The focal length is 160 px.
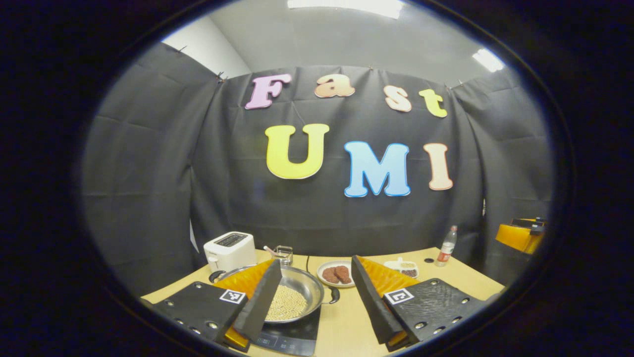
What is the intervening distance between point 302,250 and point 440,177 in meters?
0.956

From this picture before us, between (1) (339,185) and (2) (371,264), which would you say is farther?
(1) (339,185)

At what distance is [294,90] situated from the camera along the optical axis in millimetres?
884

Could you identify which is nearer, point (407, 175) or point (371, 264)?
point (371, 264)

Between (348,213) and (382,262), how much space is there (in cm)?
34.5

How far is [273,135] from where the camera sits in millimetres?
840

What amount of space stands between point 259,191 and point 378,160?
26.37 inches

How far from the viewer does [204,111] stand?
2.753 feet

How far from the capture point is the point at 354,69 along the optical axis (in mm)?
905

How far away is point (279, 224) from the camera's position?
2.670 ft

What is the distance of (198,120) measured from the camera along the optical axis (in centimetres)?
80.3

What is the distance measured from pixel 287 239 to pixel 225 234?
34.4 cm

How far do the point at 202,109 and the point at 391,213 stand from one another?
4.846 ft

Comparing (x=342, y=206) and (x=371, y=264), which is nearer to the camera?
(x=371, y=264)

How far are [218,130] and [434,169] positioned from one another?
4.578 feet

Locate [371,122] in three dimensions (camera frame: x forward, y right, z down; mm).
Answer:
(822, 318, -390)

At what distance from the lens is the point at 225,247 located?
45.6cm

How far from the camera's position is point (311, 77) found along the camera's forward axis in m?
0.904

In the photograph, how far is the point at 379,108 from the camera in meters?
0.828

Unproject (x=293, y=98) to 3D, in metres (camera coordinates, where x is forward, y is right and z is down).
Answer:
(0.875, -0.150, -0.605)

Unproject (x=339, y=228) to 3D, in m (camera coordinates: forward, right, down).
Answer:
(0.799, 0.119, 0.282)
